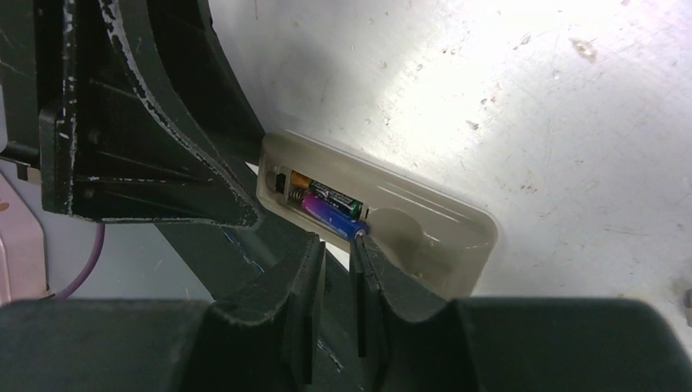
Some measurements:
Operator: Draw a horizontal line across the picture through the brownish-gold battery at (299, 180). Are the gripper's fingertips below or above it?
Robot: The gripper's fingertips appear below the brownish-gold battery at (299, 180) in the picture.
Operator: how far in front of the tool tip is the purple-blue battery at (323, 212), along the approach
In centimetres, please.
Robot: Something like 2.6 cm.
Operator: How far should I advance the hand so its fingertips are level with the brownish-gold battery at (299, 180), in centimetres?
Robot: Around 4.5 cm forward.
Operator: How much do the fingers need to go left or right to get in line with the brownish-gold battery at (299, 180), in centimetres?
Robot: Estimate: 2.0 cm left.
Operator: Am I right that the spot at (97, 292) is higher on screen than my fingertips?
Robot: No.
